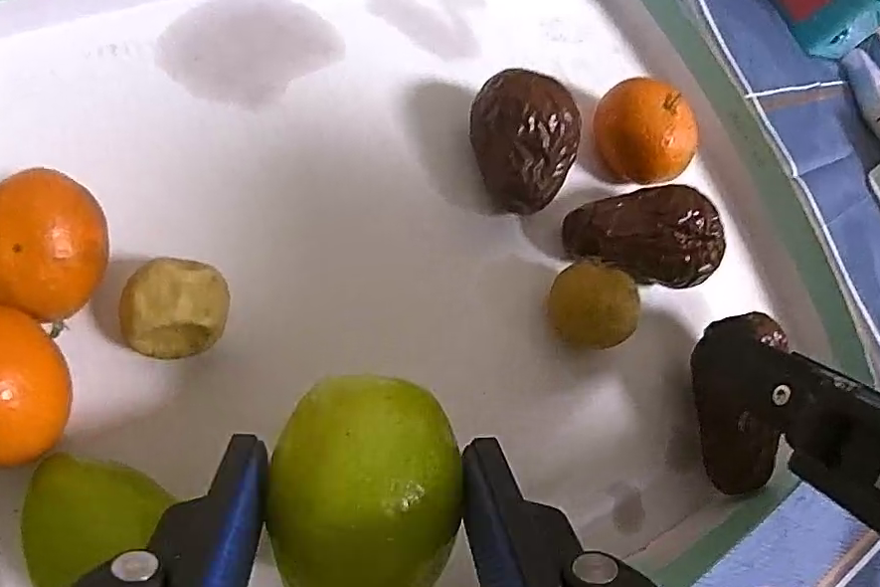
Query: To drag the dark wrinkled fruit at 525,126 away from the green fruit at 365,472, should I pull it rightward in the picture?
Options: yes | no
Result: yes
Query: Taking x as the pixel column, increasing rightward, which object would argmin over x return: the dark wrinkled fruit at 525,126 or the green fruit at 365,472?
Options: the green fruit | the dark wrinkled fruit
Result: the green fruit
